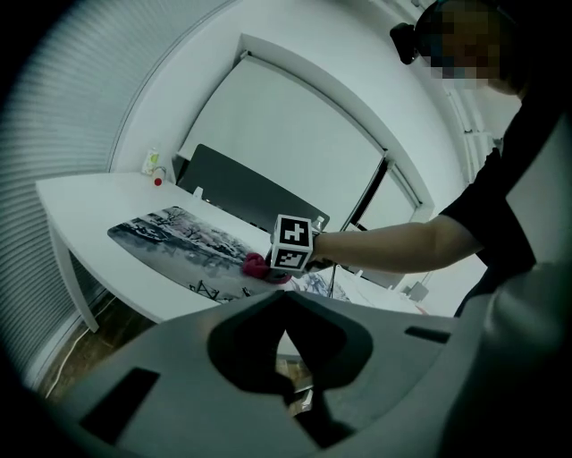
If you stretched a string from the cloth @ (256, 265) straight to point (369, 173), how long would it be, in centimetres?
107.9
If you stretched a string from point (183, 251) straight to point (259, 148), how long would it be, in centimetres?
73.4
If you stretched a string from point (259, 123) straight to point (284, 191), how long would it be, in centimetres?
48.7
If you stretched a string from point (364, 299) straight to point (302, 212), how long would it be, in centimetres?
56.9
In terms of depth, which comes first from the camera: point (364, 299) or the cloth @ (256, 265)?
cloth @ (256, 265)
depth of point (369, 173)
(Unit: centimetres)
93.0
